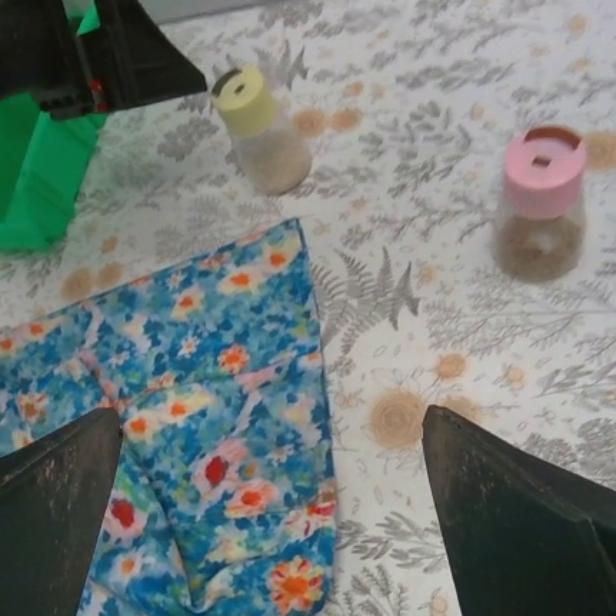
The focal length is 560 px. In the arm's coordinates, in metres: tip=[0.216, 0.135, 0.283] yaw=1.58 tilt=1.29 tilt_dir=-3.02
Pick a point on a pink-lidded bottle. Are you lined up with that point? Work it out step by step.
Pink-lidded bottle: at (539, 232)
Where the gripper would land if lowered vertically: (422, 521)
Offset right in the picture: about 0.102 m
Offset up in the picture: about 0.174 m
Picture right, in the arm's axes = (cos(yaw), sin(yaw)) = (cos(1.58), sin(1.58)) = (-0.009, 1.000)
Picture up, in the arm's axes = (-sin(yaw), cos(yaw)) = (-1.000, -0.009)
Move = offset right * picture right + offset up * picture up = 0.102 * (-0.009, 1.000) + 0.174 * (-1.000, -0.009) = (-0.175, 0.100) m
Goal = tip + move = (0.216, 0.135) + (-0.175, 0.100) = (0.041, 0.235) m
Length of the move = sqrt((-0.175)^2 + 0.100^2) = 0.202 m
Lined up (within 0.02 m)? 0.202 >= 0.02, so no
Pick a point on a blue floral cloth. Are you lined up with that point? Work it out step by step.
Blue floral cloth: at (215, 553)
Where the gripper would land if lowered vertically: (422, 521)
Offset right in the picture: about -0.154 m
Offset up in the picture: about -0.019 m
Picture right, in the arm's axes = (cos(yaw), sin(yaw)) = (cos(1.58), sin(1.58)) = (-0.009, 1.000)
Picture up, in the arm's axes = (-sin(yaw), cos(yaw)) = (-1.000, -0.009)
Move = offset right * picture right + offset up * picture up = -0.154 * (-0.009, 1.000) + (-0.019) * (-1.000, -0.009) = (0.020, -0.154) m
Goal = tip + move = (0.216, 0.135) + (0.020, -0.154) = (0.236, -0.019) m
Length of the move = sqrt(0.020^2 + (-0.154)^2) = 0.155 m
Lined up (within 0.02 m)? 0.155 >= 0.02, so no
